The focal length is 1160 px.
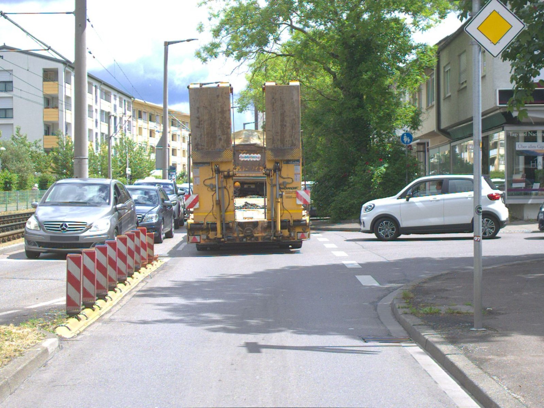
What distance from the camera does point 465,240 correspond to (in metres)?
27.7

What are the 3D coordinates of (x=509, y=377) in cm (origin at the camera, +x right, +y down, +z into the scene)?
(176, 127, 864)

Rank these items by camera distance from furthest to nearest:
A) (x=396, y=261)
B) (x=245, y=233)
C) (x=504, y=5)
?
(x=245, y=233), (x=396, y=261), (x=504, y=5)

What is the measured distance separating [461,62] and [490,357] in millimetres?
34360

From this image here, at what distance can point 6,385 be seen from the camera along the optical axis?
796 cm

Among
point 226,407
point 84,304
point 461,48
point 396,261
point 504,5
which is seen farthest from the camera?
point 461,48

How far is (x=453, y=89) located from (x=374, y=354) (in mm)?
35869

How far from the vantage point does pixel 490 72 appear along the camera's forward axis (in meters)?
37.8

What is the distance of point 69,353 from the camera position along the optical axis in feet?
33.0

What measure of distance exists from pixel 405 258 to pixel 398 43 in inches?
640

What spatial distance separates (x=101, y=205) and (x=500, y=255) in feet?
25.8

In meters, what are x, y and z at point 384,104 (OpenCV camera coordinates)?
(3.88, -3.42, 40.24)

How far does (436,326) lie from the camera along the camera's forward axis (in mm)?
11602

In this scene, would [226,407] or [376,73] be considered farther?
[376,73]

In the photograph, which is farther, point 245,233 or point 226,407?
point 245,233

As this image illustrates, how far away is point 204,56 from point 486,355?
35980mm

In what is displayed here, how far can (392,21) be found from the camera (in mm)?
36736

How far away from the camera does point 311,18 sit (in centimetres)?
4211

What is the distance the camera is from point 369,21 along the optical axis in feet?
123

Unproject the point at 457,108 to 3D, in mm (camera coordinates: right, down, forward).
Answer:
(7072, -3625, 44353)

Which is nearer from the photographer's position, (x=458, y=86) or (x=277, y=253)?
(x=277, y=253)

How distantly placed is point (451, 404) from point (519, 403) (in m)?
0.59

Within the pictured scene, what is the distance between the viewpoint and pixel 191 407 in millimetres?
7864
